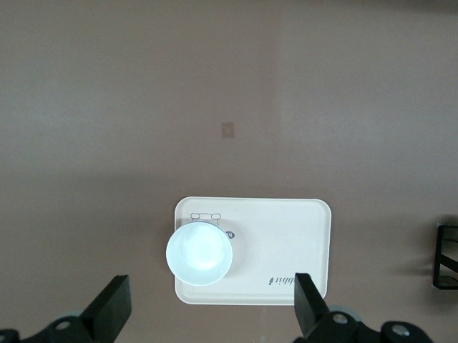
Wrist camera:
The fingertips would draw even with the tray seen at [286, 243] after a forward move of 15.1 inches.
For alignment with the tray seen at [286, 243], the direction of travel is right.
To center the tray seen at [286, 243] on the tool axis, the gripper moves 4.7 inches right and 4.3 inches down.
